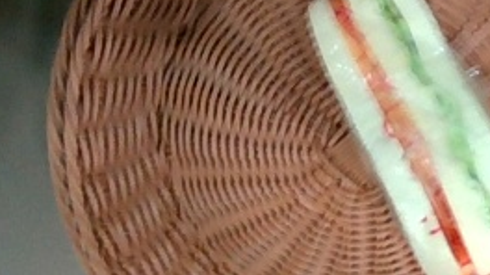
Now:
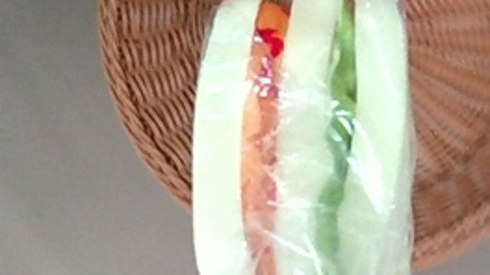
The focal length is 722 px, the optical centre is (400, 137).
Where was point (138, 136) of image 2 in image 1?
out of view
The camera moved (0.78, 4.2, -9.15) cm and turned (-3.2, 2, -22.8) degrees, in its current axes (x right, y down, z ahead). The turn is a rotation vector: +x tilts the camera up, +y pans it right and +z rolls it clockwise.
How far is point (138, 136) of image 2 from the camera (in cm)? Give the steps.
Same point in image 1: out of view, so can't triangulate
Depth by eye ≈ 45.7 cm
